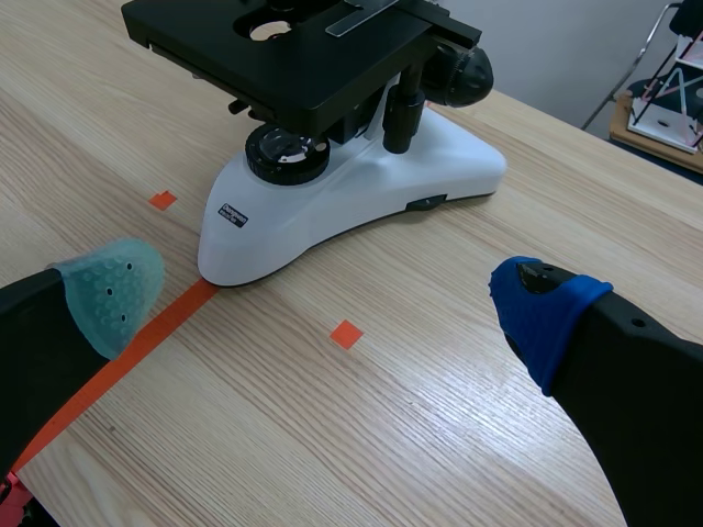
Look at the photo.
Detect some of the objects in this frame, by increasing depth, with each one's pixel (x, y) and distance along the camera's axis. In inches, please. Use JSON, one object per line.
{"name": "orange tape strip", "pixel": [160, 327], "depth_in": 13.0}
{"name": "orange tape square", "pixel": [346, 335], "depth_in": 13.5}
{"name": "black and white microscope", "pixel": [348, 138], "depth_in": 13.6}
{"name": "orange tape strip", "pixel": [163, 201], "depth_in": 15.8}

